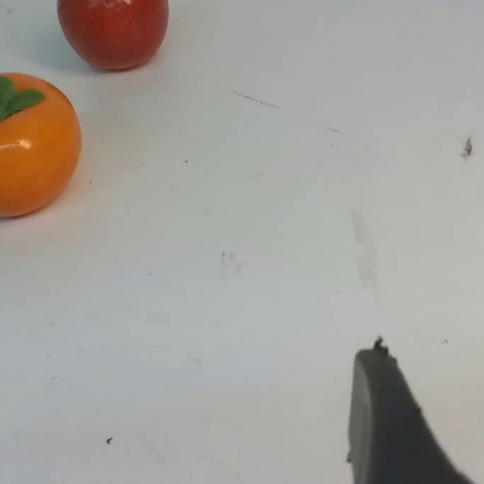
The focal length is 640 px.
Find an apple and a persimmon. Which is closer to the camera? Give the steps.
Apple: at (114, 17), depth ≈ 44.9 cm
Persimmon: at (5, 145), depth ≈ 33.5 cm
Compare the depths: 33.5 < 44.9
Closer to the camera: persimmon
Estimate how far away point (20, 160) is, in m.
0.338
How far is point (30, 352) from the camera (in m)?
0.301
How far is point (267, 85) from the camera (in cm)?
45.4
